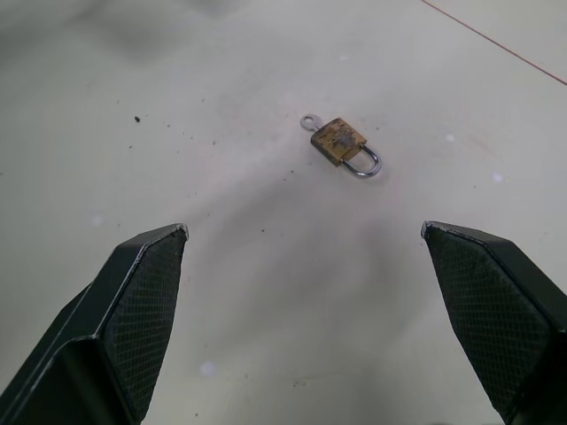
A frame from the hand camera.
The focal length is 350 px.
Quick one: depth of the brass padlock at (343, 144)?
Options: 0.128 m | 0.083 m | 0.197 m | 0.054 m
0.197 m
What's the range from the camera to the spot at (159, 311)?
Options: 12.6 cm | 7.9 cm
7.9 cm
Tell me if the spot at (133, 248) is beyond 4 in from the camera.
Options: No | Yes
No
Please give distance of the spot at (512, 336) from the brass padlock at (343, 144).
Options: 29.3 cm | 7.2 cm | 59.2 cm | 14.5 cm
14.5 cm
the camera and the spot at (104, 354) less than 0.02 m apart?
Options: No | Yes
No
